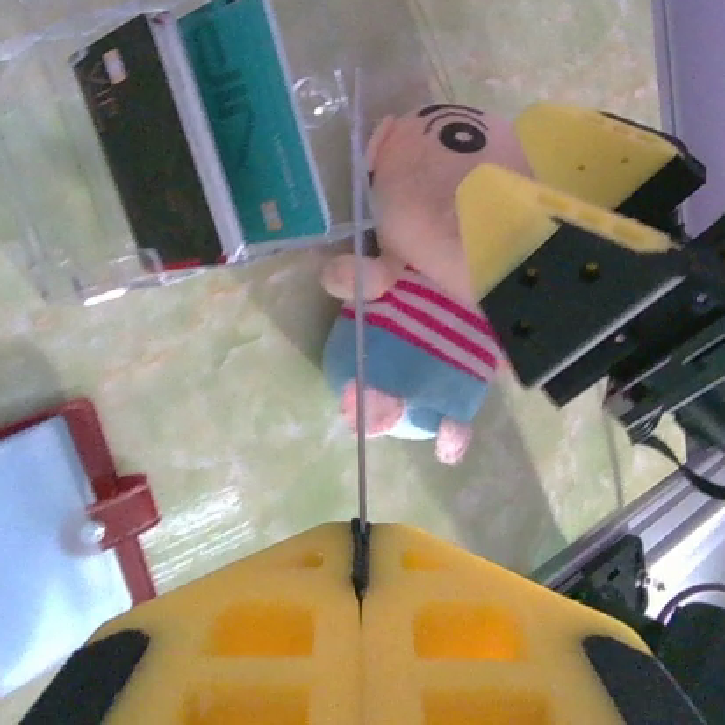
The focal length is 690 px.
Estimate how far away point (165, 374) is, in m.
0.317
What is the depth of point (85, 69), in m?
0.259
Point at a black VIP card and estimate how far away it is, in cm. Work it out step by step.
Position in the image: (127, 88)
Edges: (107, 35), (188, 263)
Span in pixels = sqrt((188 - 107)**2 + (263 - 35)**2) = 242 px
Real span ~ 8.6 cm
Distance = focal length * real span / span in pixels = 690 * 8.6 / 242 = 24.5 cm
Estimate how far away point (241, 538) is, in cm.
34.4
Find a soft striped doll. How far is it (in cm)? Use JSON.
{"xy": [434, 355], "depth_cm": 32.5}
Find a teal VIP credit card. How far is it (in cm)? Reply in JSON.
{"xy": [232, 41], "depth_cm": 24.5}
